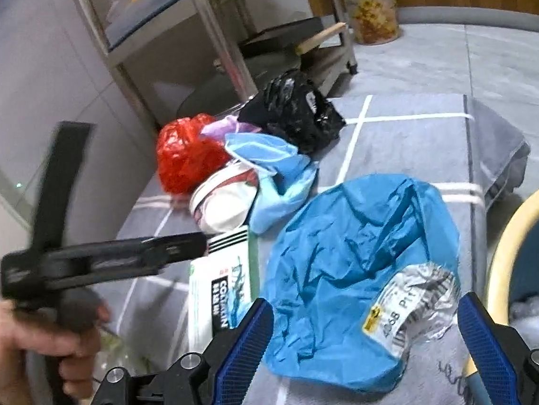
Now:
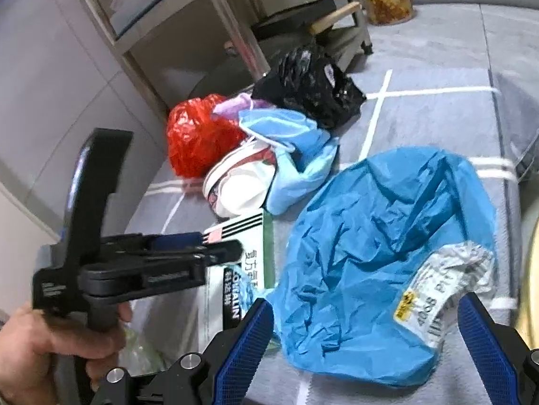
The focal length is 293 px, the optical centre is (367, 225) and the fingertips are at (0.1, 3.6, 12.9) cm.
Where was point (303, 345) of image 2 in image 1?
[281, 353]
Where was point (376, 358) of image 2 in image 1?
[346, 366]
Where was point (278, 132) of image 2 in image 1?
[261, 157]
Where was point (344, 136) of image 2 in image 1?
[323, 161]
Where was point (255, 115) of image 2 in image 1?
[240, 138]
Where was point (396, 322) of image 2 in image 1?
[364, 333]
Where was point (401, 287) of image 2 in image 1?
[369, 302]
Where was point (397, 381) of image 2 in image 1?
[364, 386]
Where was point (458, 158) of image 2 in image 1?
[425, 186]
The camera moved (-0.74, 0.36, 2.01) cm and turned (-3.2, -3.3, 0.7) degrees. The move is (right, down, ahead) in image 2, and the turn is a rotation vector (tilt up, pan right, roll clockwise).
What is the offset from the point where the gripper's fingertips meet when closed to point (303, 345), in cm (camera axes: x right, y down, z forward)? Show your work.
Same point in image 1: (281, 353)
Lens distortion: too large to triangulate
Depth by eye ~ 15.8 cm
Right of the camera ~ -3.7 cm
Down from the camera ~ 7.0 cm
Offset = (right, down, depth) - fingertips = (-3.7, 7.0, 15.8) - (0.1, 3.6, 12.9) = (-3.8, 3.4, 2.9) cm
Between the fingers? no
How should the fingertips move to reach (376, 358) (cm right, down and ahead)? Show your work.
Same point in image 1: (346, 366)
Lens distortion: too large to triangulate
Depth by eye ~ 15.1 cm
Right of the camera ~ 0.5 cm
Down from the camera ~ 7.4 cm
Offset = (right, down, depth) - fingertips = (0.5, 7.4, 15.1) - (0.1, 3.6, 12.9) = (0.4, 3.8, 2.2) cm
Between the fingers? no
